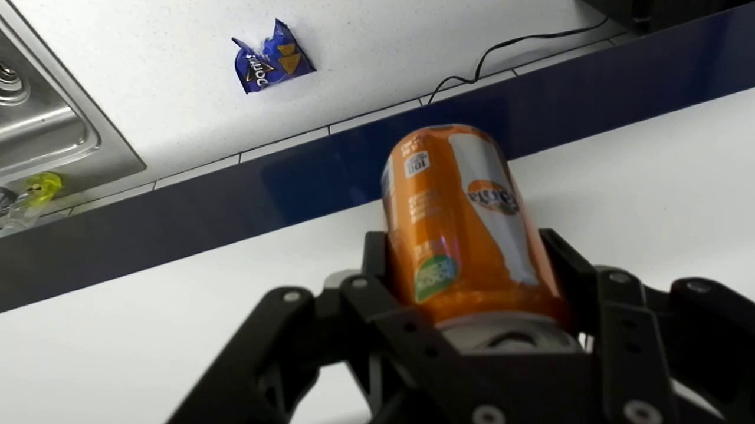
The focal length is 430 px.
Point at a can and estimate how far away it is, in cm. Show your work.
Location: (454, 206)
Edge pixels: (388, 236), (527, 218)
Size in pixels = sqrt((527 - 388)^2 + (236 - 218)^2) = 140 px
True size ≈ 4.7 cm
Depth = focal length * true size / size in pixels = 430 * 4.7 / 140 = 14.4 cm
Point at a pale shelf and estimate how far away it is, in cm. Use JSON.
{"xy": [177, 300], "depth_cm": 24.4}
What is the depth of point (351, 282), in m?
0.123
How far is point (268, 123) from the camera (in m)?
0.905
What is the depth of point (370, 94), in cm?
89.8
